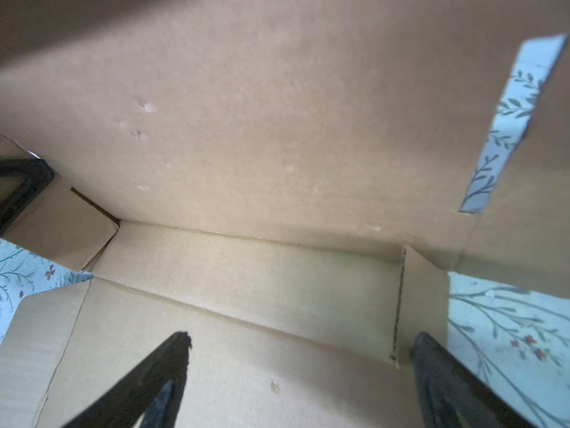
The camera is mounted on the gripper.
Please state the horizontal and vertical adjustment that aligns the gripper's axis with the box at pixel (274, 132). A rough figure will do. Left: 1 cm, up: 7 cm.
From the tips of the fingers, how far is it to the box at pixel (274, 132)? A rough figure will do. 8 cm.
